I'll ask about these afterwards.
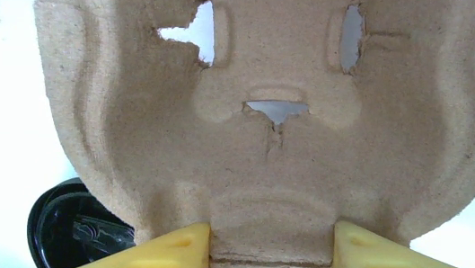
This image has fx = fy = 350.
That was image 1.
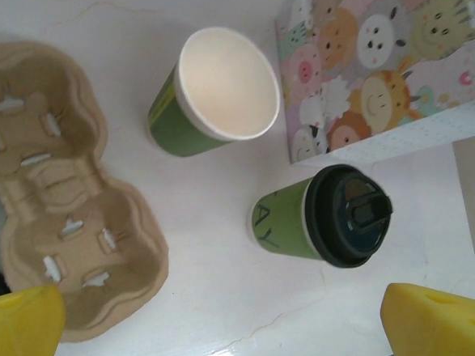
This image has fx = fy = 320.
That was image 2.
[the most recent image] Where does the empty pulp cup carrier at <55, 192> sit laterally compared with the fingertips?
left: 113 mm

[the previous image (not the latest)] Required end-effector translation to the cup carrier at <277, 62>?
right: 2 mm; up: 38 mm; forward: 35 mm

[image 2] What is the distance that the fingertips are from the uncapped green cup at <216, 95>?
around 243 mm

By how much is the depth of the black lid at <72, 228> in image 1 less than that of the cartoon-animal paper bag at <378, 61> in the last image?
100 mm

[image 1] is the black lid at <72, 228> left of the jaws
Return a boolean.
true

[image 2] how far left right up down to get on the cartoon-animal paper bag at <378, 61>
right: 149 mm; up: 46 mm

